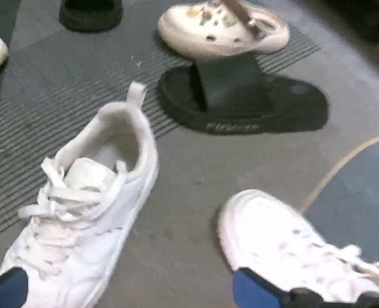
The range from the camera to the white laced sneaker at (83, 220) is 27.1 centimeters.
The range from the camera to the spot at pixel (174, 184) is 41.4 centimeters.
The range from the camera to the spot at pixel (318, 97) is 51.9 centimeters.
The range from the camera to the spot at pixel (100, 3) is 56.9 centimeters.
